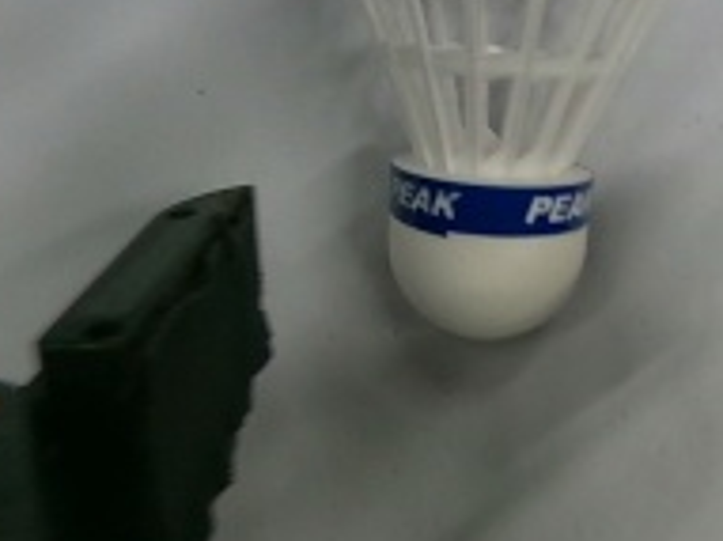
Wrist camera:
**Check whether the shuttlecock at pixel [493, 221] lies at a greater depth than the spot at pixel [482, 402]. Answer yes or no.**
no

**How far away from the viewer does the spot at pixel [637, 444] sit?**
Roughly 12.1 centimetres.

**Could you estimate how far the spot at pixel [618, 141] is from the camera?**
Looks like 11.9 centimetres.

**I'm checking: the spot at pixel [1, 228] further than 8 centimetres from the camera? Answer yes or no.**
yes

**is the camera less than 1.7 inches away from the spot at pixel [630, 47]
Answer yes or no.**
no

